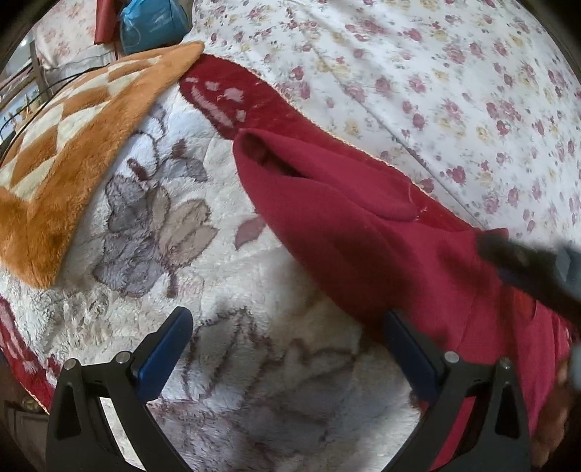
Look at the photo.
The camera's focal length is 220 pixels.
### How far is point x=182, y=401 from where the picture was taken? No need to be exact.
Approx. 0.10 m

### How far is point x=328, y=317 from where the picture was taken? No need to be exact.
Approx. 0.14 m

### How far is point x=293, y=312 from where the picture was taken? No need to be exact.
Approx. 0.14 m

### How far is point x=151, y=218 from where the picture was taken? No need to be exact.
Approx. 0.18 m

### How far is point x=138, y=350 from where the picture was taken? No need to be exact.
Approx. 0.07 m

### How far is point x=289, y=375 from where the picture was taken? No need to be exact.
Approx. 0.11 m

